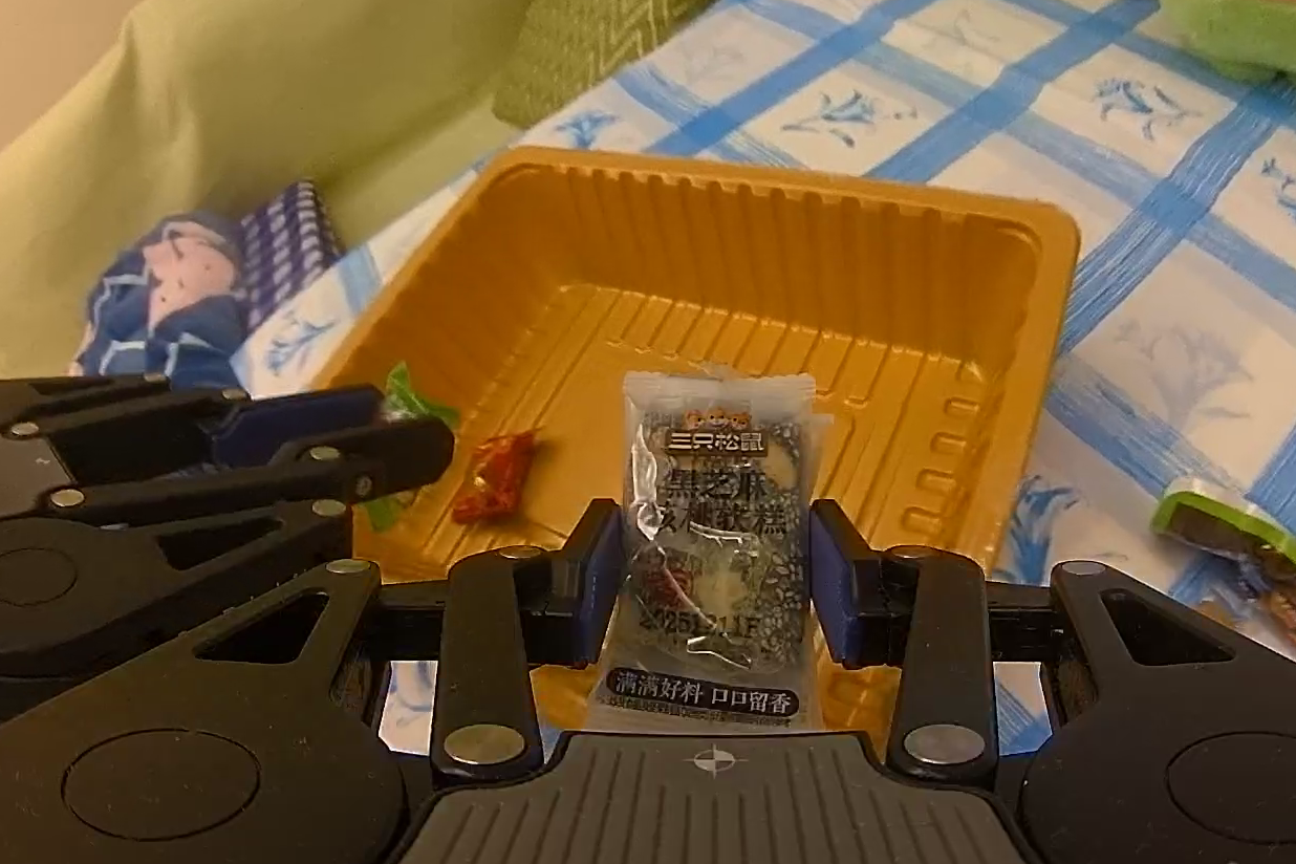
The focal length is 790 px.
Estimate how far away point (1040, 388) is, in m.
0.213
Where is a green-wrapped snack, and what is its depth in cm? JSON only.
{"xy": [1261, 565], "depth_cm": 19.2}
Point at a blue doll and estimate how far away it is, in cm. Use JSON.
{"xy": [171, 298], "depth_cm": 84.6}
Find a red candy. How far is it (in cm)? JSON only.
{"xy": [498, 476], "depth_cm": 31.2}
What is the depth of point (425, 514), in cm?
32.6
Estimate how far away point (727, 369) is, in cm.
33.4
